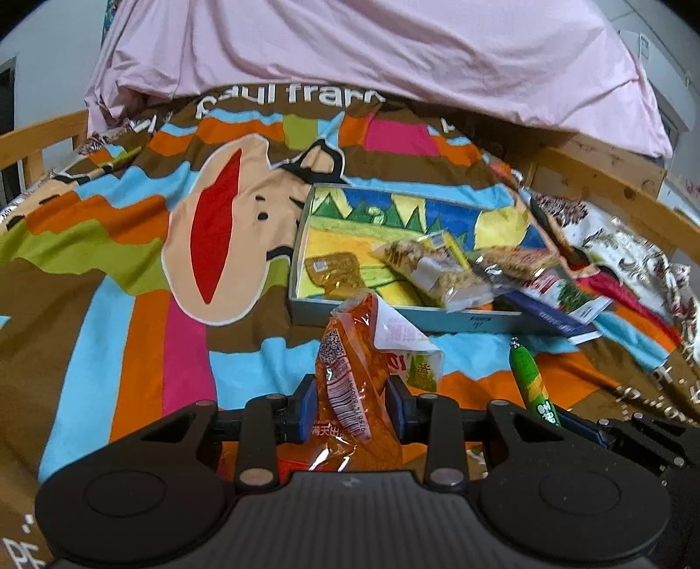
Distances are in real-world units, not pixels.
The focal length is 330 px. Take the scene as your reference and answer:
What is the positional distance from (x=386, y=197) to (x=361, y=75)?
34.1cm

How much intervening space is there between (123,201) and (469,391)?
1.441 ft

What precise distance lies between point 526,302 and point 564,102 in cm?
61.6

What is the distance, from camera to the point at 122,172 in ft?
1.192

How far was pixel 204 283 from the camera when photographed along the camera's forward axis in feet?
0.992

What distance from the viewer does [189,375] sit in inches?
8.27

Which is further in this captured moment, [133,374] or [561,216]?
[561,216]

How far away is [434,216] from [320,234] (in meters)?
0.186

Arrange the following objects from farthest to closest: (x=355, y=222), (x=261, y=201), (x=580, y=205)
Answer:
(x=580, y=205)
(x=355, y=222)
(x=261, y=201)

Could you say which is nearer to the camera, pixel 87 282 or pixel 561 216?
pixel 87 282

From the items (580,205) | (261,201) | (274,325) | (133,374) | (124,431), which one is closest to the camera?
(124,431)

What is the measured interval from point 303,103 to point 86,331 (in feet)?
1.772

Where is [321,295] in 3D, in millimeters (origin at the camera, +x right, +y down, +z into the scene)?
(-31, -9, 335)

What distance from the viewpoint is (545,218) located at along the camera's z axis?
47.4 cm

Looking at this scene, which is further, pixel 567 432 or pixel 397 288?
pixel 397 288

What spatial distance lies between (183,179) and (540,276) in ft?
1.576

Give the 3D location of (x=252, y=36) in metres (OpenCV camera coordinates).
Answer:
(-0.234, -0.626, 0.537)

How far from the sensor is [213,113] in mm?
460

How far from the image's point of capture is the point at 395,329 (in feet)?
0.484

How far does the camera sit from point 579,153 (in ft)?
1.846

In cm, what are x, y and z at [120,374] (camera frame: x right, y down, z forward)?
(-17.5, 5.3, 19.5)

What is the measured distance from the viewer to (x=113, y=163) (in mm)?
379

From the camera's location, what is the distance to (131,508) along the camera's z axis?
0.134 ft
